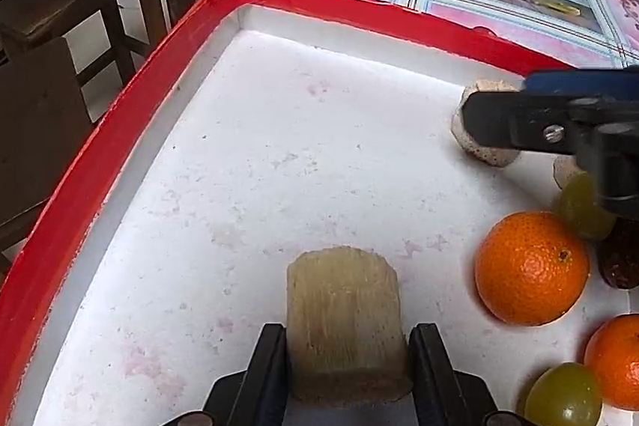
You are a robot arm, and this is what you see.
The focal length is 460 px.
Depth comparison of the red-rimmed white tray and the beige sugarcane chunk located at (344, 296): the farther is the red-rimmed white tray.
